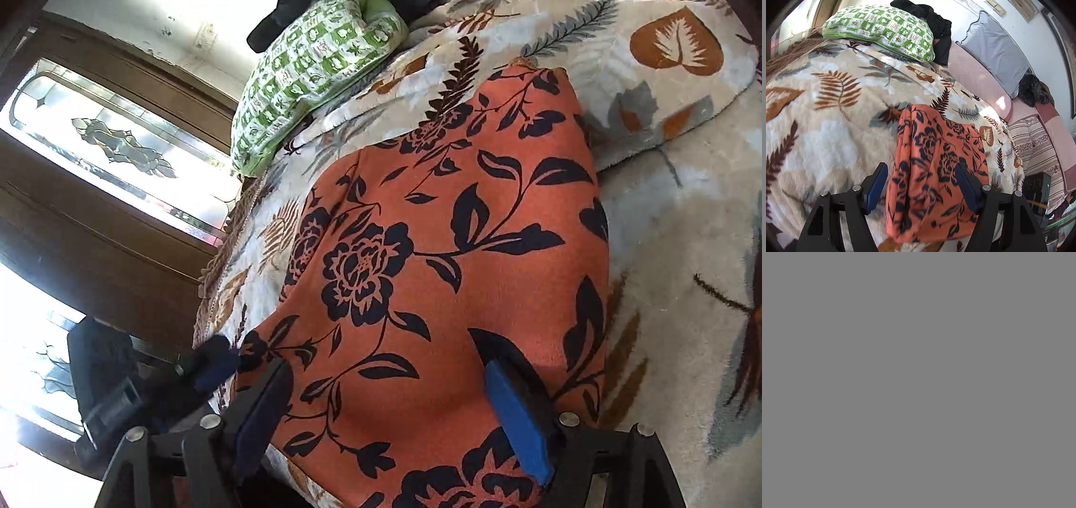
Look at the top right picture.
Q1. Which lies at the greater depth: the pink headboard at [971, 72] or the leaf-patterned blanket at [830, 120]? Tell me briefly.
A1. The pink headboard is the more distant one.

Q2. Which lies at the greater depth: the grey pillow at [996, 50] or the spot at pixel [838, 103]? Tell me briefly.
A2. The grey pillow at [996, 50] is the more distant one.

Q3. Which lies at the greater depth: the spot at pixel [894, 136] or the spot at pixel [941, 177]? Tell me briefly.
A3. The spot at pixel [894, 136] is the more distant one.

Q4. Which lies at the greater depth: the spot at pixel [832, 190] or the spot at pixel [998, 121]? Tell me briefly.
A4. The spot at pixel [998, 121] is the more distant one.

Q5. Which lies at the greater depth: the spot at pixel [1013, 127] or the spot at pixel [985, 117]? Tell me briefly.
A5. The spot at pixel [1013, 127] is the more distant one.

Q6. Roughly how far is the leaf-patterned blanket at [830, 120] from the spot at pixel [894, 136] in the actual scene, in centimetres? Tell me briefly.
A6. Roughly 12.4 cm in a straight line.

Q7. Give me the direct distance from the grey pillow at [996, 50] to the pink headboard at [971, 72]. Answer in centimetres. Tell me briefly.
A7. Around 30.3 cm, point to point.

